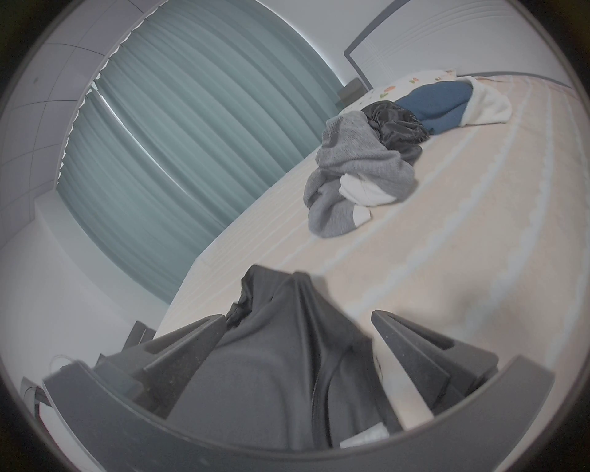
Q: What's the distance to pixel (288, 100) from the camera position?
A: Approximately 109.4 centimeters.
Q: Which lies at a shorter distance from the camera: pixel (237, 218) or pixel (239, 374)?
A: The nearer one is pixel (239, 374).
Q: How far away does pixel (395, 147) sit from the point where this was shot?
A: Close to 23.5 centimeters.
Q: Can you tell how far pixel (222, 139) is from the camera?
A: Approximately 115.1 centimeters.
